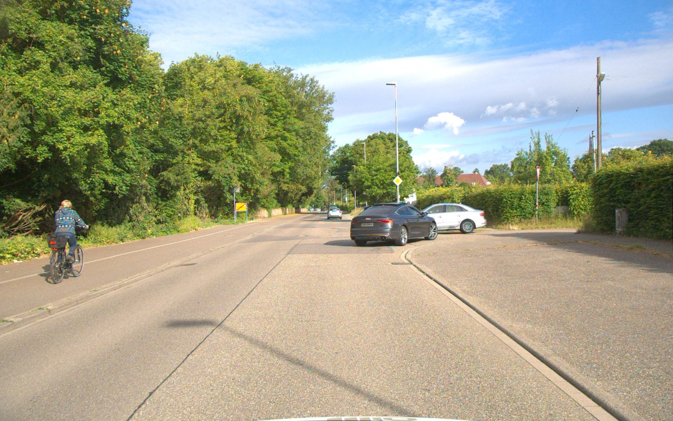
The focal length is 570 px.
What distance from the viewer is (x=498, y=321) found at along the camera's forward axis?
292 inches

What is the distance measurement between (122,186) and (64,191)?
2118 mm

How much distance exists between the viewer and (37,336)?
303 inches

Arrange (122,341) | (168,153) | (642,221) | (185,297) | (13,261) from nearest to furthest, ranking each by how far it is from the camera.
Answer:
(122,341) → (185,297) → (13,261) → (642,221) → (168,153)

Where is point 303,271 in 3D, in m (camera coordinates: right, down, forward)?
(-0.89, 1.40, 12.88)

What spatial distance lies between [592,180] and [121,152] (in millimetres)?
17037

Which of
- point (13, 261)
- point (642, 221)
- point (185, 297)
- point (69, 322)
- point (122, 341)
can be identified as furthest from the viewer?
point (642, 221)

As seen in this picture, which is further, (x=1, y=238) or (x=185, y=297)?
(x=1, y=238)

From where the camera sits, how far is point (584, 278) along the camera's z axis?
10.3 metres

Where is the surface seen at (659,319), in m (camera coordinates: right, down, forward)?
(3.89, 1.31, 6.93)

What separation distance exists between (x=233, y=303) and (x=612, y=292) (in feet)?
19.7

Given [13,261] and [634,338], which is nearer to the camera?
[634,338]

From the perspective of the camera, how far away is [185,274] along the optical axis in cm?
1402

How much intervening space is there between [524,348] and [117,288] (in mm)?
8850

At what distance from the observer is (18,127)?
603 inches

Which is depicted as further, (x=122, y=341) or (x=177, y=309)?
(x=177, y=309)

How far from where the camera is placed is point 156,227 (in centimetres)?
3150

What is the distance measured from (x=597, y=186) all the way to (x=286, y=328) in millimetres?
15574

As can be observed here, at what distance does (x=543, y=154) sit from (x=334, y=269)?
29.4 metres

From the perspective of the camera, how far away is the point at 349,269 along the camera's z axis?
44.0ft

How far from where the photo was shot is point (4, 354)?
6.81 m

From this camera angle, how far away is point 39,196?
781 inches

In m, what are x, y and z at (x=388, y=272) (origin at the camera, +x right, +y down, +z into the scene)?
(1.05, 1.42, 12.88)
